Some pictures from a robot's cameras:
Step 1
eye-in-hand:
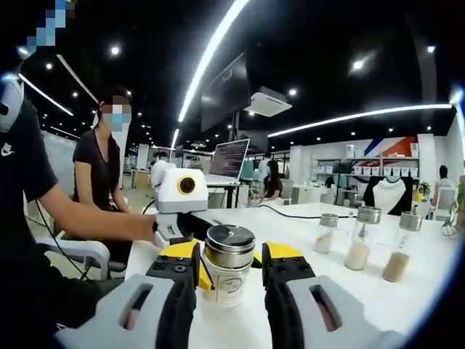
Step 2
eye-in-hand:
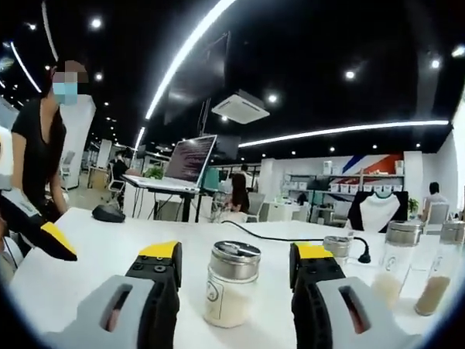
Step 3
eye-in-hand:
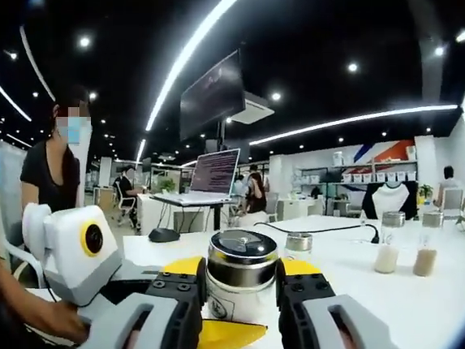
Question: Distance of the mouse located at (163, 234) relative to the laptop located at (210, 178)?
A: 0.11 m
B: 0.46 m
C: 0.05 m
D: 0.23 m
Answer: B

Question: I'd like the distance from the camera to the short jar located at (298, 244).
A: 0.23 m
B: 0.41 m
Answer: A

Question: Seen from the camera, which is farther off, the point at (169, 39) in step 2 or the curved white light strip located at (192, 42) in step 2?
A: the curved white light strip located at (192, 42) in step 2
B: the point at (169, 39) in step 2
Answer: B

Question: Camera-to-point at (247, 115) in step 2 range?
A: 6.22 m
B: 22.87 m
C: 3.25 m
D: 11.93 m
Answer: C

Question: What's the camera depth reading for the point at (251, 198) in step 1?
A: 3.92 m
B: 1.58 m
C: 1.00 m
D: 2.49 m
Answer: D

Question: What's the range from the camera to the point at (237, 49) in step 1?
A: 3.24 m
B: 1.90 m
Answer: B

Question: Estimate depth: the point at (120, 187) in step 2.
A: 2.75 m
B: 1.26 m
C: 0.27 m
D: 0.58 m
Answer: A

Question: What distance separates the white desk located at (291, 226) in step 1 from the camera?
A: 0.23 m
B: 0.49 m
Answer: B

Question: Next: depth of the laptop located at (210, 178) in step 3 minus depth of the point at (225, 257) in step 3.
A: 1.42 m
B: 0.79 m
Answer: B

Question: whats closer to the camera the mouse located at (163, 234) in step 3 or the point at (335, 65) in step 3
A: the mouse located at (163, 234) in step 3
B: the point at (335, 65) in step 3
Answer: A

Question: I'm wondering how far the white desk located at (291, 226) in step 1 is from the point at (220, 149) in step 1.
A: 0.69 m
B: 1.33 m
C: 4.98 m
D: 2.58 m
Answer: A

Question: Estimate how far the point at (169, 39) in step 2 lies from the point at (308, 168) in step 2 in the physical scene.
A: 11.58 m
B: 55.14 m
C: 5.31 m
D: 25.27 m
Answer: C

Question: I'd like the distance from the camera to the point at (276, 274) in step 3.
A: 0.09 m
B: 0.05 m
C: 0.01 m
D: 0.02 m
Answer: A

